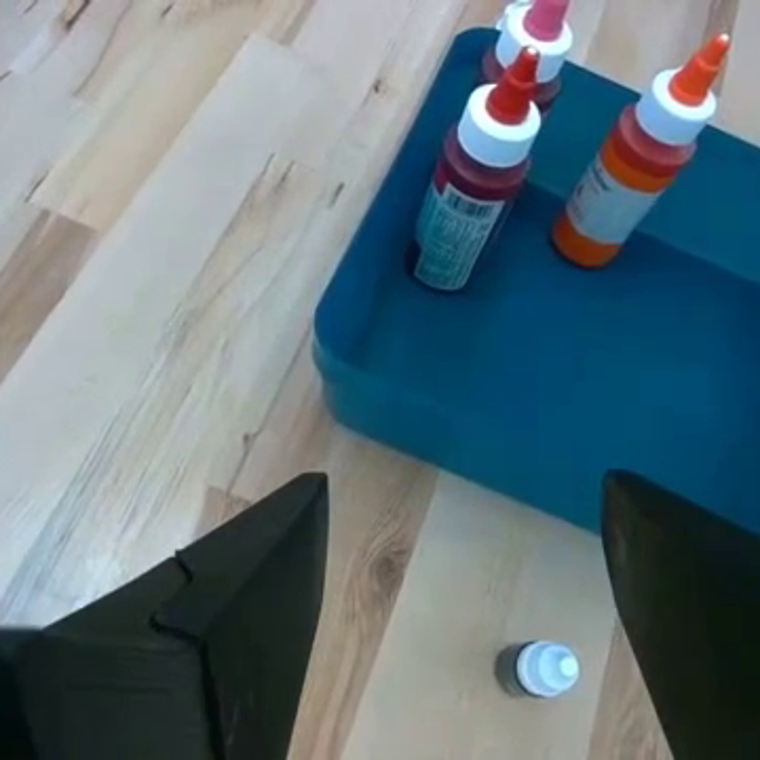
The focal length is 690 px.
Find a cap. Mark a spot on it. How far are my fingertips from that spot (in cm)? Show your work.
Where the fingertips would meet: pixel (471, 506), depth ≈ 11.0 cm
Cap: pixel (541, 670), depth ≈ 22.8 cm
Ahead = object depth - fingertip depth = 22.8 - 11.0 = 11.8 cm
Right of the fingertips ≈ 3.4 cm
Down from the fingertips ≈ 7.6 cm
Total distance = sqrt(ahead^2 + right^2 + down^2) = sqrt(11.8^2 + 3.4^2 + 7.6^2) = 14.4 cm
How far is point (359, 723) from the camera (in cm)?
24.5
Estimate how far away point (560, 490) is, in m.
0.26
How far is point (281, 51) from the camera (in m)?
0.37
